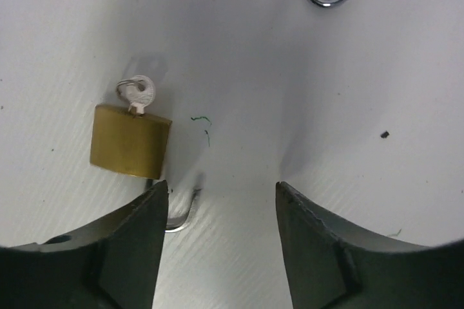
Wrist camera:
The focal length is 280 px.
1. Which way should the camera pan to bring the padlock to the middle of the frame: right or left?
left
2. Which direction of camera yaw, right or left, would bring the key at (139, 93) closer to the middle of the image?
left
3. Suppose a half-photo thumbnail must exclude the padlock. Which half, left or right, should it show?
right
